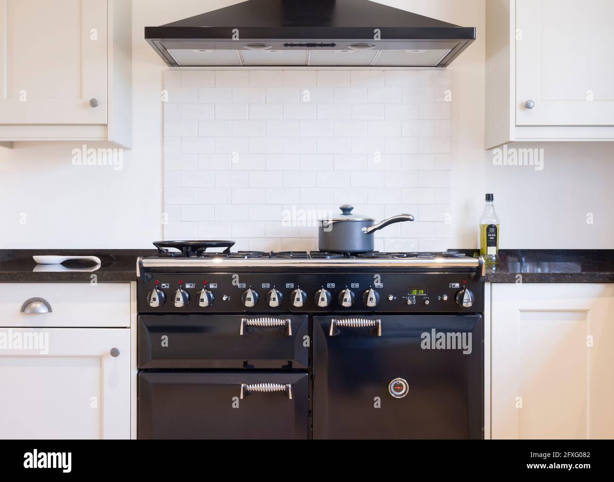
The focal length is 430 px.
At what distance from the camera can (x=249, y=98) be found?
7.35 feet

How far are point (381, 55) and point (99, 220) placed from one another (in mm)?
1666

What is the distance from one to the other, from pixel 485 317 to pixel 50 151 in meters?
2.27

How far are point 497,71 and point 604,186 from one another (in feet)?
2.82

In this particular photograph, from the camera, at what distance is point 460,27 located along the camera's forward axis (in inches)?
68.5

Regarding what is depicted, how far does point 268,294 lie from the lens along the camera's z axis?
1.62m

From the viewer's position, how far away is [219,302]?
1.63 meters

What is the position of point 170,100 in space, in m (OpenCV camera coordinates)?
(-0.71, -0.74, 2.24)

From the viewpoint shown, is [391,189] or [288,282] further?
[391,189]

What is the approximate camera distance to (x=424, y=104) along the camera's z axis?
2250 millimetres

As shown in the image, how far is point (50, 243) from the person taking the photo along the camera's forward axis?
2266mm

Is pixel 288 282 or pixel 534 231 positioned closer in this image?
pixel 288 282

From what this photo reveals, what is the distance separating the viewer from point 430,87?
7.39ft

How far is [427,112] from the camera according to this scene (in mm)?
2252

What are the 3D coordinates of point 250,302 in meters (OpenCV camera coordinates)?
(-0.21, 0.23, 1.60)

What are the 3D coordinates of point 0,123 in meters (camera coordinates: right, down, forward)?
(-1.37, -0.53, 1.91)

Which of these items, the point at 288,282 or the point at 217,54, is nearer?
the point at 288,282

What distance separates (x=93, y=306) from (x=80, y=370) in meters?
0.25

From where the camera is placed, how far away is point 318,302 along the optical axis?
63.5 inches

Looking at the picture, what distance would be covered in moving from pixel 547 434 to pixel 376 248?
108 cm

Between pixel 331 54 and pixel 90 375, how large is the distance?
175cm
